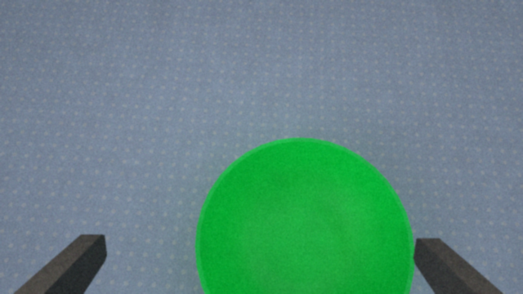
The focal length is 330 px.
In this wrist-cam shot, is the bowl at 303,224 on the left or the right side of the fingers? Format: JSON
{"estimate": "right"}
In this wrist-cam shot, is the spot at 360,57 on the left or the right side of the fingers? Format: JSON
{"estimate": "right"}
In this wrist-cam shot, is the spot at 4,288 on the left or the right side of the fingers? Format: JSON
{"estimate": "left"}
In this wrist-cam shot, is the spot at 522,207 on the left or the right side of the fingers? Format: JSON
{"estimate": "right"}
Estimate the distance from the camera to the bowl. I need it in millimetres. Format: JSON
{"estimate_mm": 262}
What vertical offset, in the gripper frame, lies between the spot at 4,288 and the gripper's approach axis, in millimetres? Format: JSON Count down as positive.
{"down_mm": 107}
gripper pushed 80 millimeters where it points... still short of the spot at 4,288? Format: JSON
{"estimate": true}
